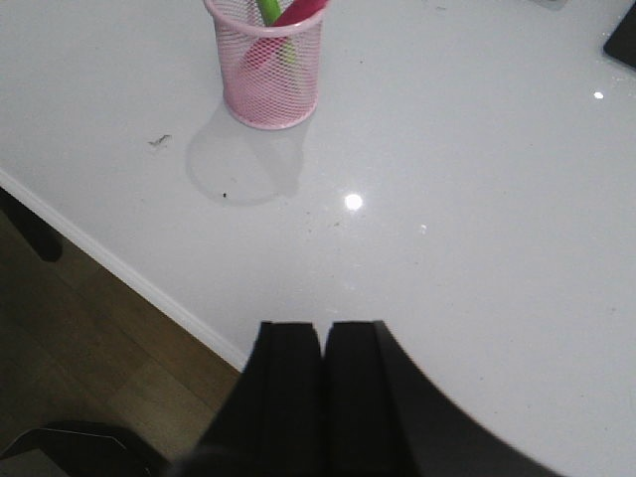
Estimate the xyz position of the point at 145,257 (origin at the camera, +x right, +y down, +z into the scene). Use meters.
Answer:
(-0.118, 0.022, 0.343)

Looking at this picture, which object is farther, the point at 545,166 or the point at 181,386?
the point at 181,386

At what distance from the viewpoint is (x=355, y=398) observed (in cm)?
8.8

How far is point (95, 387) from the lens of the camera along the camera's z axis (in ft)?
3.336

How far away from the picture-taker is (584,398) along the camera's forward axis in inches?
12.22

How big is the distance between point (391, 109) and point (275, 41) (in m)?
0.136

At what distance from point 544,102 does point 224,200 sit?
0.295 metres

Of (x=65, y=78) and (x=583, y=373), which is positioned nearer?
(x=583, y=373)

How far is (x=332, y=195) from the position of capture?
0.378 meters

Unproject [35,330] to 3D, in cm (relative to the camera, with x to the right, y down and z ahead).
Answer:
(-60.5, 22.4, 106.9)

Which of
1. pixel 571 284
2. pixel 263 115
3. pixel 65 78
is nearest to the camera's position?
pixel 571 284

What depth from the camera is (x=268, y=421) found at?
8.0 cm

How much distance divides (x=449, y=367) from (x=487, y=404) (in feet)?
0.100

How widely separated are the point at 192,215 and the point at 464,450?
31.5 centimetres

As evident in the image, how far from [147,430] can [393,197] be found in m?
0.835

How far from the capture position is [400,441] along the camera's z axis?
0.249 ft

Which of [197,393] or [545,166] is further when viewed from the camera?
[197,393]

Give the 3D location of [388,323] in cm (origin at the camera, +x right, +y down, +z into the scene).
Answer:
(4.9, 6.5, 32.9)

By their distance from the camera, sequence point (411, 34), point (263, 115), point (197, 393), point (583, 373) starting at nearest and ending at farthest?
point (583, 373), point (263, 115), point (411, 34), point (197, 393)

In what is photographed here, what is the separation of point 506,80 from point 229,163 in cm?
26.4

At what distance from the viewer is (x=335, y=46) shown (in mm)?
461

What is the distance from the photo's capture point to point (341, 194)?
0.378 meters

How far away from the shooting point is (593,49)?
477 mm
